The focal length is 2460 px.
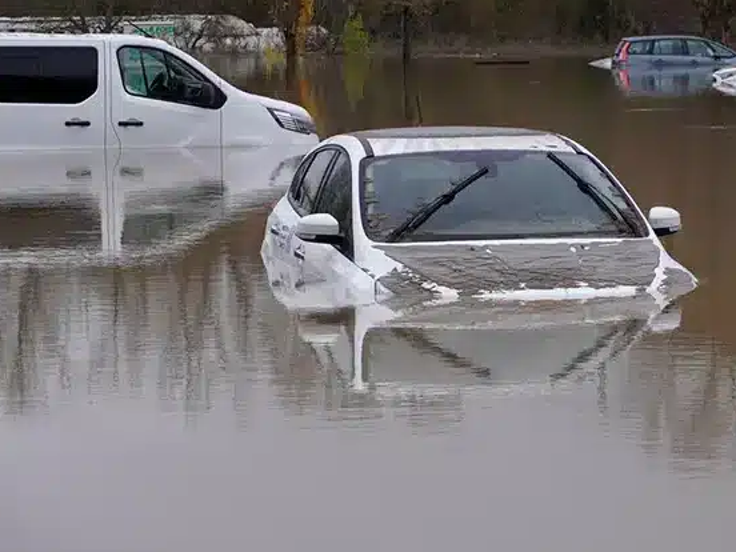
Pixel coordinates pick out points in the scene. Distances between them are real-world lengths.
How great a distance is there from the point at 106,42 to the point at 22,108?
4.93 ft

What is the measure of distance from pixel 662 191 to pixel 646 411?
13.8 meters

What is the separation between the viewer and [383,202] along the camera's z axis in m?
15.1

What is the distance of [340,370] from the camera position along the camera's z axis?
42.7ft

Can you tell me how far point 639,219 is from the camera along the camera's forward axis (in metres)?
15.0

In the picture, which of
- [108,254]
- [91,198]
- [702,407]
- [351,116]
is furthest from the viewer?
[351,116]

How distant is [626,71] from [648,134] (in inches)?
1295

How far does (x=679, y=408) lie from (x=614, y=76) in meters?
56.0

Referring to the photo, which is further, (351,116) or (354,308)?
(351,116)

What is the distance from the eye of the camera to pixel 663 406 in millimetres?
11866

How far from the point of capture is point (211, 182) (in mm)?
27653

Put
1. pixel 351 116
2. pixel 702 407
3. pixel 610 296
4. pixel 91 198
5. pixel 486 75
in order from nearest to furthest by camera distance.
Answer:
pixel 702 407 < pixel 610 296 < pixel 91 198 < pixel 351 116 < pixel 486 75

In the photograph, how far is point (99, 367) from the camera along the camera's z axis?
43.7ft

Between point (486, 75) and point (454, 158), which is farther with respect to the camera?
point (486, 75)

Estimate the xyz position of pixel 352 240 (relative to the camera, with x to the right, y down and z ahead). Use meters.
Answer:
(-0.09, -0.21, 14.83)

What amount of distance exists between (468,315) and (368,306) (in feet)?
2.05

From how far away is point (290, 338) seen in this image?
1429 cm

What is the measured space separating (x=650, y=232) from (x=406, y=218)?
149 centimetres

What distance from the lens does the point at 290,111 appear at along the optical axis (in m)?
32.3

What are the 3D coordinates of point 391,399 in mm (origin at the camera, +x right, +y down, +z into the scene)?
(114, 602, 12025)

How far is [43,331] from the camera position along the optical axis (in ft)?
48.9

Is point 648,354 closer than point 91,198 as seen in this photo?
Yes

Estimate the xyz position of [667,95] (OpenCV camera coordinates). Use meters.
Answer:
(6.55, -3.96, 53.75)
